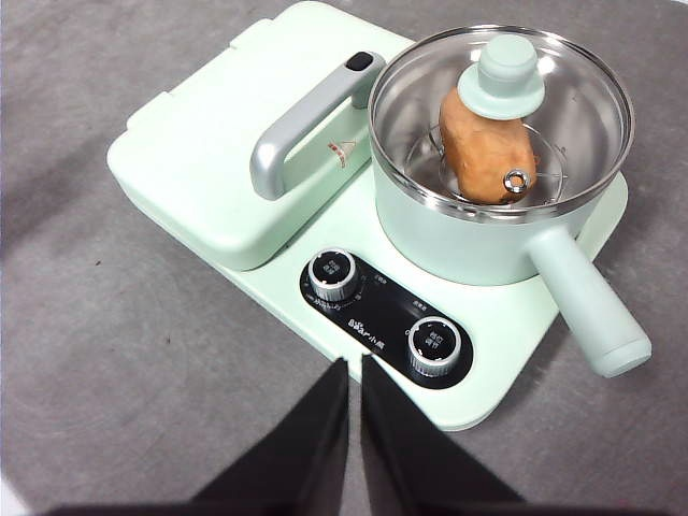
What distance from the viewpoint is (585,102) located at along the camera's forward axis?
1.017 feet

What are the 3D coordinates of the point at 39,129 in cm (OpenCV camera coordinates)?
(-34.5, -14.0, 53.7)

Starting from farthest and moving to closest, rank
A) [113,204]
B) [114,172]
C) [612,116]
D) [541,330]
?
[113,204]
[114,172]
[541,330]
[612,116]

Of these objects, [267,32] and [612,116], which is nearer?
[612,116]

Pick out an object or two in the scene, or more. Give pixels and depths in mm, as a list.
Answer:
- potato (484,145): 299 mm
- dials (435,346): 301 mm

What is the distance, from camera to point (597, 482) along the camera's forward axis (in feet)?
1.060

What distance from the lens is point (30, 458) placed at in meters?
0.358

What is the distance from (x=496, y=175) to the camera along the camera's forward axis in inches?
11.79

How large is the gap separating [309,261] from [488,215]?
130 mm

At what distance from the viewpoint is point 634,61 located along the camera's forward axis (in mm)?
517

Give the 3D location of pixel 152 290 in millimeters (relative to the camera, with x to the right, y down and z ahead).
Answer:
(-174, 30, 422)

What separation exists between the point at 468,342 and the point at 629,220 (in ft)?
0.693

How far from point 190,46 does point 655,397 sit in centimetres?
59.4

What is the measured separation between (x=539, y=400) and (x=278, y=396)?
7.53 inches

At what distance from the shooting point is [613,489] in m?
0.320

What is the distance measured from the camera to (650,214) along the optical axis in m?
0.423

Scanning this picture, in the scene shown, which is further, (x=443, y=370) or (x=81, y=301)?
(x=81, y=301)

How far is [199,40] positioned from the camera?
594mm
